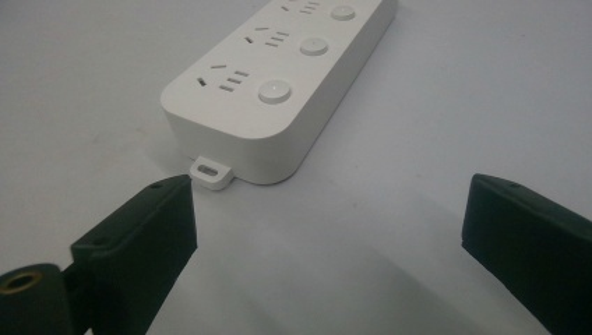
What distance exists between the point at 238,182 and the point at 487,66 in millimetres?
180

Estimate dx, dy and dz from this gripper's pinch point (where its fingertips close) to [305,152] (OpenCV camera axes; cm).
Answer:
(-0.4, -1.4, 3.6)

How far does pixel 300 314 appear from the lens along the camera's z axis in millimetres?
109

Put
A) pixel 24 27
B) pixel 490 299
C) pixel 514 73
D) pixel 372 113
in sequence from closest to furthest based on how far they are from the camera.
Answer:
pixel 490 299, pixel 372 113, pixel 514 73, pixel 24 27

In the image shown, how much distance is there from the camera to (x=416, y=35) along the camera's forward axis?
0.739ft

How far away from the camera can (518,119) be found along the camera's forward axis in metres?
0.168

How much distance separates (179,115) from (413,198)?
11.1cm

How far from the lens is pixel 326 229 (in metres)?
0.130

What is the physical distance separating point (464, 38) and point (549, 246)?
0.203 metres

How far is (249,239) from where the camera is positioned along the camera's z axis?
0.128 metres

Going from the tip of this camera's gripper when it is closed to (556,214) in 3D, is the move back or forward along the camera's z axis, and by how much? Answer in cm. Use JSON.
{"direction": "back", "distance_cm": 4.5}

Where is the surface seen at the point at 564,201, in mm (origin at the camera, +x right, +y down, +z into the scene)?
(121, 15, 135)

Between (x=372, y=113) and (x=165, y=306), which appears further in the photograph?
(x=372, y=113)

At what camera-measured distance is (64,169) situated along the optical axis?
155mm

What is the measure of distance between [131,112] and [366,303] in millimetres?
165

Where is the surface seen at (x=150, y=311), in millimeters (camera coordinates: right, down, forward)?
(-33, 32, 68)

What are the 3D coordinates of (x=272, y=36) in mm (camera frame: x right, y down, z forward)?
(-13, -73, 169)

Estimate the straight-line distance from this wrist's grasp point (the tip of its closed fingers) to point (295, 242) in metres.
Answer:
0.030

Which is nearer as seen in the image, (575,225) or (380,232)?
(575,225)

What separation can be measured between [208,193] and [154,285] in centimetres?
7.6

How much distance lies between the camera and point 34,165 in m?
0.158

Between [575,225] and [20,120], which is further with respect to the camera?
[20,120]

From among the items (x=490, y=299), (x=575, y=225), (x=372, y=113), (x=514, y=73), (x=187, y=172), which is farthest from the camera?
(x=514, y=73)

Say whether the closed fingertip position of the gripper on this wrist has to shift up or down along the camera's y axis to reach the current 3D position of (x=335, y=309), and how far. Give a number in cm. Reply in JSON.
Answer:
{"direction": "down", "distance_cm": 4.5}

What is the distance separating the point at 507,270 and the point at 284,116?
0.092 m

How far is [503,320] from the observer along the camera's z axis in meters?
0.106

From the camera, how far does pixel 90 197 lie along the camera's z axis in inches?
5.67
